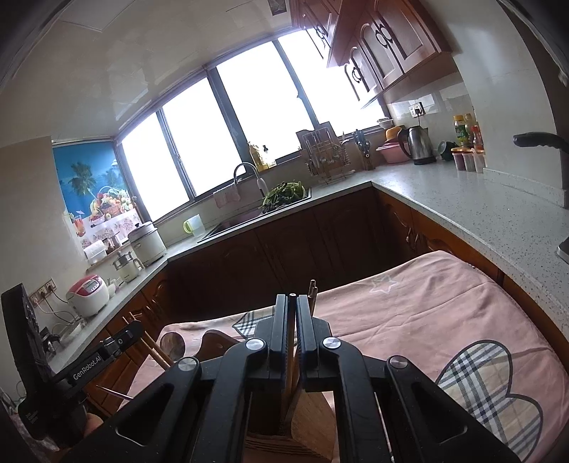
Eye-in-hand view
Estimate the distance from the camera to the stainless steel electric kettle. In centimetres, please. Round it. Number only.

97

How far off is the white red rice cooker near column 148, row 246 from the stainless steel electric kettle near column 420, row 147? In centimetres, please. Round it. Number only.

194

